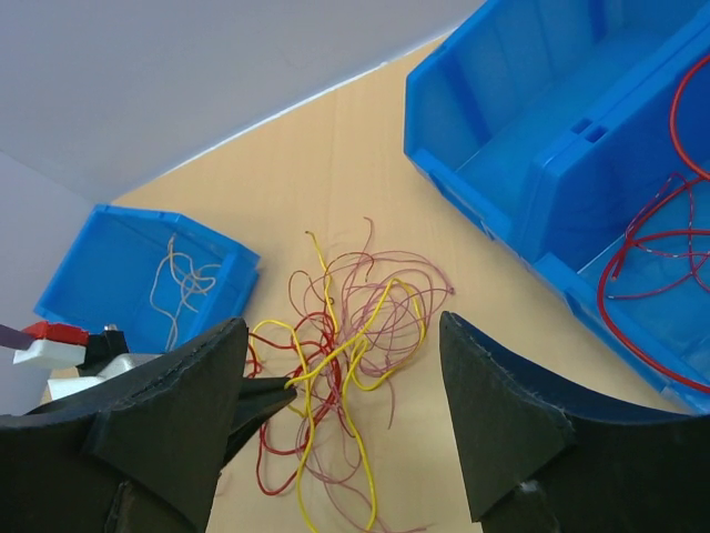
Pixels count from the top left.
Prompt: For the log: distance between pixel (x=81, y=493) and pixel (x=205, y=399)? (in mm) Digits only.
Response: 47

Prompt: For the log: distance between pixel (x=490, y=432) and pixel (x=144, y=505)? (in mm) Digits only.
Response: 69

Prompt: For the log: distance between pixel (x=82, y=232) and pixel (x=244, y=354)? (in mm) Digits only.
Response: 500

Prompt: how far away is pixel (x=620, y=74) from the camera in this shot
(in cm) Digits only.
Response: 36.6

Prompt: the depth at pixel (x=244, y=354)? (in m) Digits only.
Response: 0.146

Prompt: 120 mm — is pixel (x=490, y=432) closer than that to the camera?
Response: yes

